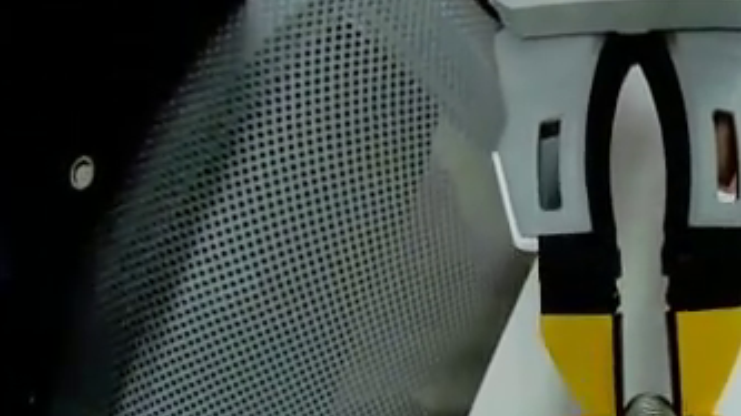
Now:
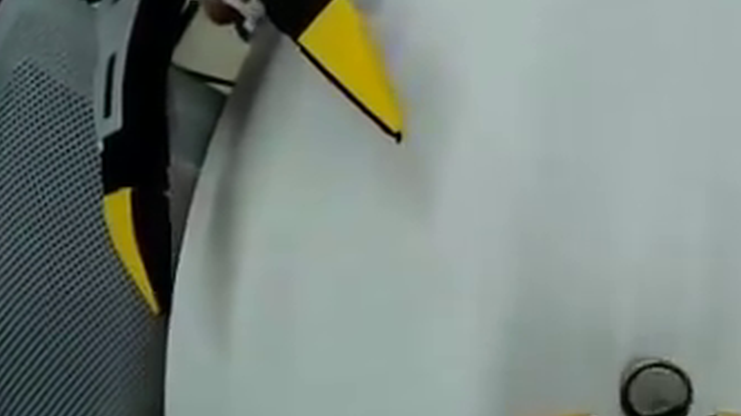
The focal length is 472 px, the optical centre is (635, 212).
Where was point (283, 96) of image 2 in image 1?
hidden
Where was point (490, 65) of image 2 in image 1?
out of view
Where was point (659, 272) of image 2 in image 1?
out of view
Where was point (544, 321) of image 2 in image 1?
out of view
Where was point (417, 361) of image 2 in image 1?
out of view
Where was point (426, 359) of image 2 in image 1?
out of view
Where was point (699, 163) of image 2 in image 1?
out of view
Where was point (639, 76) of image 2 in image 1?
out of view
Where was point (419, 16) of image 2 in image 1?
out of view
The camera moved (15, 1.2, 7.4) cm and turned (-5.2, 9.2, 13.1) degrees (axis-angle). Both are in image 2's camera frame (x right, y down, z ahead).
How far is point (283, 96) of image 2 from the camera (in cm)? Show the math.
In image 1: hidden, so can't triangulate
Estimated depth ≈ 17.3 cm
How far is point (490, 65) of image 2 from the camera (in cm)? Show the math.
In image 1: out of view, so can't triangulate
Estimated depth ≈ 17.6 cm
